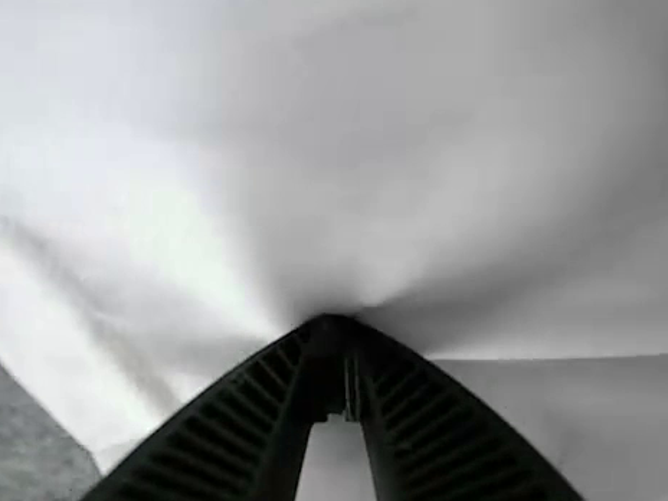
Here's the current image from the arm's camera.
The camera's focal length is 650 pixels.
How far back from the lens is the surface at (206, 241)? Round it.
11 cm.

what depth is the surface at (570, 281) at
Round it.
11 cm.

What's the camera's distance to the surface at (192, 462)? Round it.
9 cm.

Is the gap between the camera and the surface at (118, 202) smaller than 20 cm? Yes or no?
Yes.

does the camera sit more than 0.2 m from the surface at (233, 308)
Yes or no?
No.

